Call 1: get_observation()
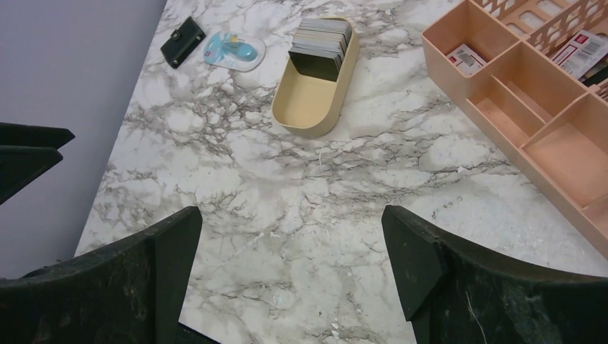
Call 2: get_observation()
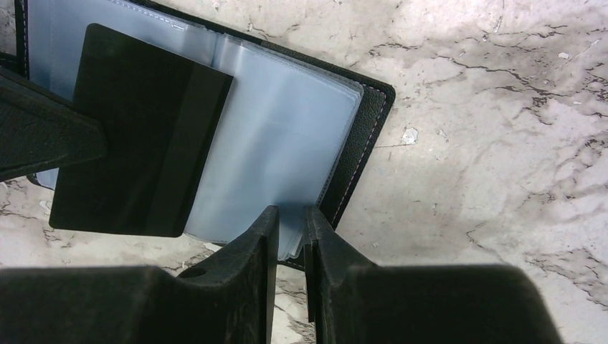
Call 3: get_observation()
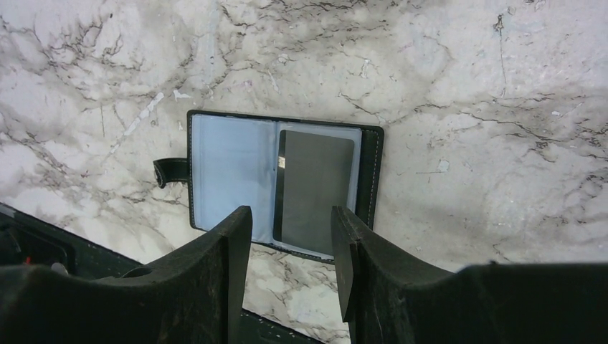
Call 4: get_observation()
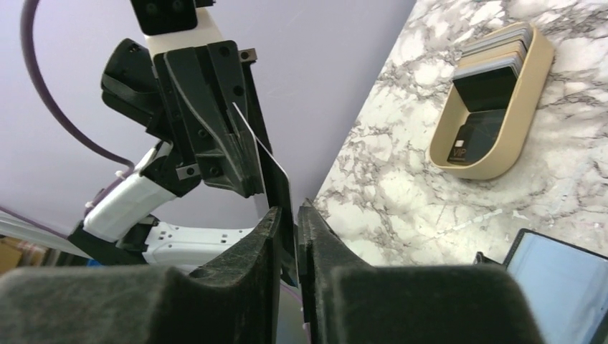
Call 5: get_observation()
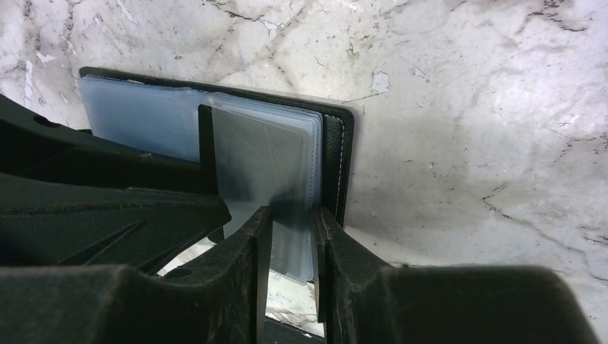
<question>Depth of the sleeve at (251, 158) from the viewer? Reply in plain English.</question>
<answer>The depth of the sleeve at (251, 158) is 14.3 cm.</answer>
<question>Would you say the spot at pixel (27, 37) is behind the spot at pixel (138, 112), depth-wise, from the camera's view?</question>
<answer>yes</answer>
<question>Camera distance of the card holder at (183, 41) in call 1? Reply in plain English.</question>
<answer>From the lens, the card holder at (183, 41) in call 1 is about 68.5 cm away.</answer>
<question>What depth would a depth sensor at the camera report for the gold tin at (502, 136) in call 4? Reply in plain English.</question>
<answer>The z-distance from the camera to the gold tin at (502, 136) in call 4 is 31.9 cm.</answer>
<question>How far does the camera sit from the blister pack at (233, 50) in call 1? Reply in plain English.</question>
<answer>The estimated depth of the blister pack at (233, 50) in call 1 from the camera is 59.6 cm.</answer>
